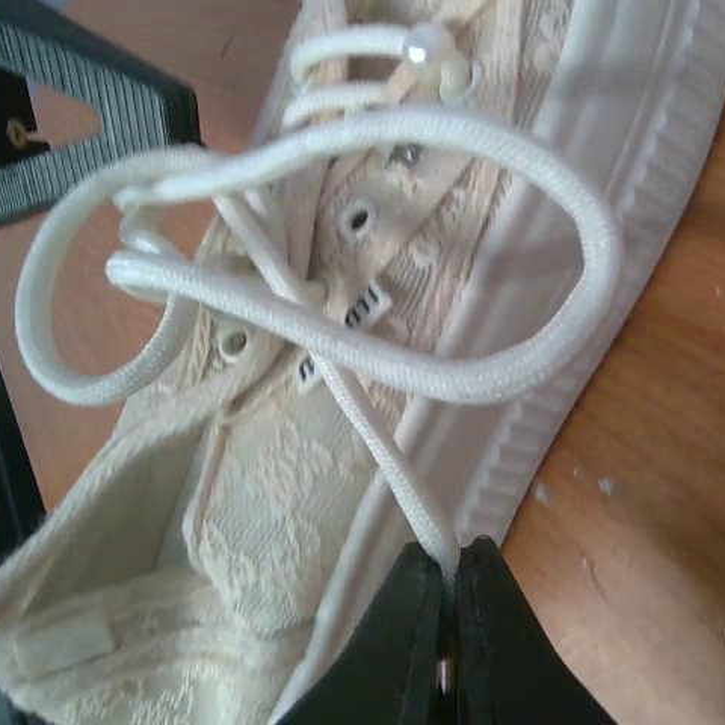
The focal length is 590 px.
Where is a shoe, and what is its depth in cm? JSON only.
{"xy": [391, 237], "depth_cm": 10.6}
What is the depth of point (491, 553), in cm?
8.1
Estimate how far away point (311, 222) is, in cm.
11.5
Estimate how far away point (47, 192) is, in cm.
12.7
